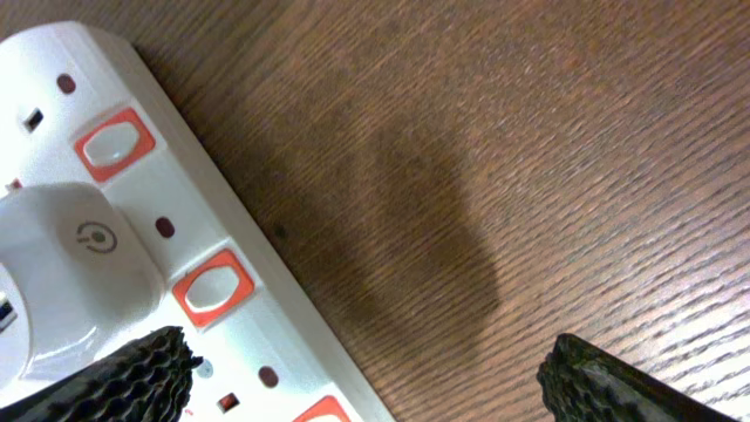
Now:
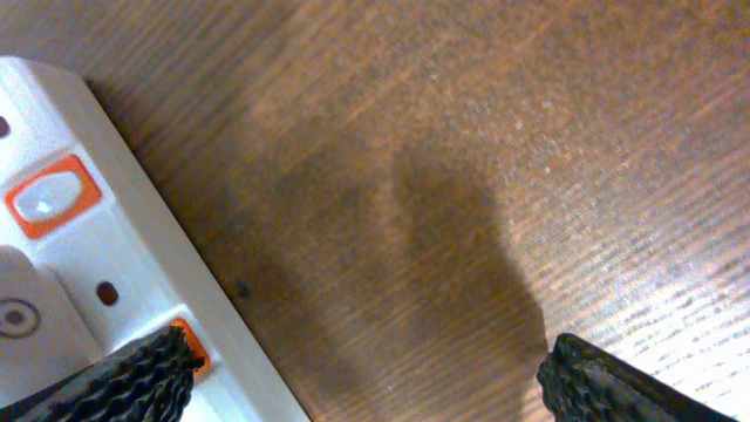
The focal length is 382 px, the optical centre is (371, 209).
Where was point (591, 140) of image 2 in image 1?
[596, 80]
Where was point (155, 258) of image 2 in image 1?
[204, 196]
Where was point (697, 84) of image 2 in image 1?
[698, 23]
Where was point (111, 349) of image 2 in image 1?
[171, 274]
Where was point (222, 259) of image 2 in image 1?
[259, 203]
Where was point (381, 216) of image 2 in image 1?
[403, 158]
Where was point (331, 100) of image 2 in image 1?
[356, 53]
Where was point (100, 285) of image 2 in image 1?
[158, 220]
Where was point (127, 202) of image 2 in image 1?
[176, 150]
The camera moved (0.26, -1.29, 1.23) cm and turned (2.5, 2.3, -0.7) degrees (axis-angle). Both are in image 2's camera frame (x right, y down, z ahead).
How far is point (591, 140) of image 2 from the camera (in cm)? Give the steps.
In image 1: (596, 80)
Lens distortion: small
With the camera's turn undone = (596, 80) rotated by (-2.5, -2.3, 0.7) degrees = (574, 103)
Disparity in y = 103 − 140 = -37 px
Pixels from centre = 103 − 209 = -106 px
Depth = (focal length × move down − pixels from centre × move ahead) ÷ disparity = (382 × (-1.29) − (-106) × 1.23) ÷ (-37) = (-492.78 − (-130.38)) ÷ (-37) = -362.4 ÷ (-37) = 9.8 cm
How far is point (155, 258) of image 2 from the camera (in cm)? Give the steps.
In image 1: (204, 196)
Lens distortion: small
With the camera's turn undone = (204, 196) rotated by (-2.5, -2.3, 0.7) degrees = (186, 210)
Disparity in y = 210 − 258 = -48 px
Pixels from centre = 210 − 209 = 1 px
Depth = (focal length × move down − pixels from centre × move ahead) ÷ disparity = (382 × (-1.29) − 1 × 1.23) ÷ (-48) = (-492.78 − 1.23) ÷ (-48) = -494.01 ÷ (-48) = 10.3 cm
